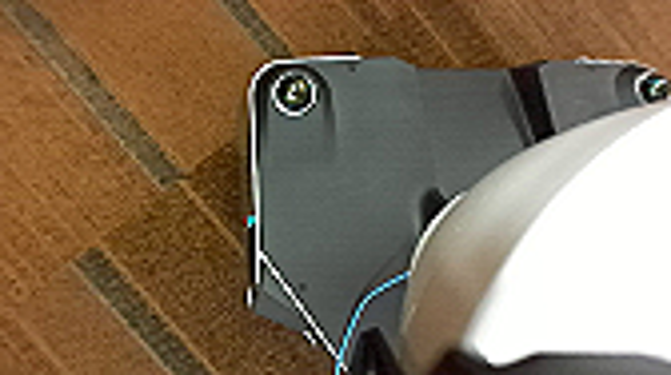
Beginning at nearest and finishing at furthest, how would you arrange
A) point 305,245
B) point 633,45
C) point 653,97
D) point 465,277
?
point 465,277, point 305,245, point 653,97, point 633,45

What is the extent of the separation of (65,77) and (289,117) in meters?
0.507

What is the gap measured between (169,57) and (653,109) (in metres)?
0.747

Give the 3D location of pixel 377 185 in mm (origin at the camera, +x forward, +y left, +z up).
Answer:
(439, -51, 3)

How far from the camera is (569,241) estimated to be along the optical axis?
0.108m

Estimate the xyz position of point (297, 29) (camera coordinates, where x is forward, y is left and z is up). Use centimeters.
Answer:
(75.0, 7.8, 32.8)

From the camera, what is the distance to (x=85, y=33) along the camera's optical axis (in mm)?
674

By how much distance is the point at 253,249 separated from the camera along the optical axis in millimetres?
405

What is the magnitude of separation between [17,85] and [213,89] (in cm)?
33.6

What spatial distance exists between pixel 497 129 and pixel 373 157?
8.28 inches

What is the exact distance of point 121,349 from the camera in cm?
63.4

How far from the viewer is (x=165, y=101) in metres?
0.688

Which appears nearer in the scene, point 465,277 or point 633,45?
point 465,277

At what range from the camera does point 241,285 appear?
676 mm

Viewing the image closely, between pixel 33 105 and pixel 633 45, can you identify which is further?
pixel 633 45

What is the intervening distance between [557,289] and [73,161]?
2.516ft

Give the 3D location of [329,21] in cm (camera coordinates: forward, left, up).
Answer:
(76.5, 1.2, 35.1)

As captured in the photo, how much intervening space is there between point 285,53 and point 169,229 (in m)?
0.411

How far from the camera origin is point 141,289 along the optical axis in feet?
2.124

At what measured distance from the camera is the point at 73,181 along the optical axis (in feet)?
2.122

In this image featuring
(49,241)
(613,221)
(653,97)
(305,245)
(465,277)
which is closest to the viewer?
(613,221)

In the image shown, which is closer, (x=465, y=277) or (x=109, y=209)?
(x=465, y=277)

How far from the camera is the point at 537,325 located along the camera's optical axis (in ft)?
0.341
